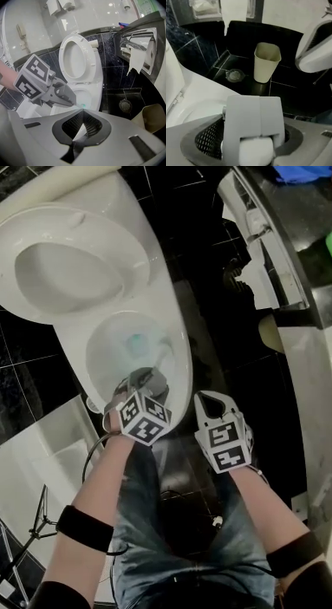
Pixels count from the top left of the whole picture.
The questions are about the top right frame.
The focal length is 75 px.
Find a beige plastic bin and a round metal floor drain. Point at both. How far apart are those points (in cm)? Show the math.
Beige plastic bin: at (266, 63), depth ≈ 51.3 cm
Round metal floor drain: at (235, 75), depth ≈ 82.7 cm
Offset in the image plane ≈ 26.1 cm
Depth offset = 82.7 - 51.3 = 31.4 cm
Total distance = √(offset in the image plane² + depth offset²) = √(26.1² + 31.4²) = 40.8 cm
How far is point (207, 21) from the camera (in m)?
0.309
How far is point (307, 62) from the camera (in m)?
0.077
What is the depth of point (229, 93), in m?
0.267
